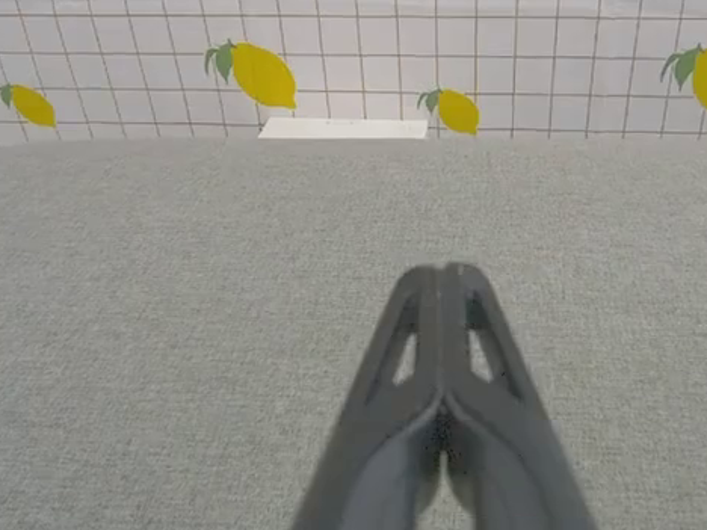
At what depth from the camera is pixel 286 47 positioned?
0.974m

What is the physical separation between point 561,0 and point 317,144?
54.2cm

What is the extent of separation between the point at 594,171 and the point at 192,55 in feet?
2.374

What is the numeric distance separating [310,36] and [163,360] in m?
0.731

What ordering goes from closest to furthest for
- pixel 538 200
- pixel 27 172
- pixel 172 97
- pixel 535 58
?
pixel 538 200 < pixel 27 172 < pixel 535 58 < pixel 172 97

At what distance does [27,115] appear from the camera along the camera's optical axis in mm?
1106

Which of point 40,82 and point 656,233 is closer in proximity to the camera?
point 656,233

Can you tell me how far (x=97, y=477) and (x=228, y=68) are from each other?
2.692ft

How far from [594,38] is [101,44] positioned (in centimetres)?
65.4

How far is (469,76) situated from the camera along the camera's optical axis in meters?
0.955

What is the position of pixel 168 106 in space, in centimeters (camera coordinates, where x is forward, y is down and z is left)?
(105.9, -22.7, 26.3)

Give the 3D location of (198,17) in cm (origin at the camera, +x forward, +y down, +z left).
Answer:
(96.7, -32.5, 20.3)

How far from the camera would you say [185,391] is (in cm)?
29.4

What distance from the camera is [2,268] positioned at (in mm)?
383

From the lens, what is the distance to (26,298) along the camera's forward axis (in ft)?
1.172

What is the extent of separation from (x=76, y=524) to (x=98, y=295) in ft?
0.414

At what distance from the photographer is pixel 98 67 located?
3.404ft

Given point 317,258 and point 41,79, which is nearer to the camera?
point 317,258

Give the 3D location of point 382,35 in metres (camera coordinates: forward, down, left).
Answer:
(0.941, -0.297, -0.037)

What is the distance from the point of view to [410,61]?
0.956m

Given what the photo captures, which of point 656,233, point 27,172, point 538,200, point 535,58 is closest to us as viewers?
point 656,233

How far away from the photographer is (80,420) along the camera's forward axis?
289mm

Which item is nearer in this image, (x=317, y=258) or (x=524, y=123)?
(x=317, y=258)
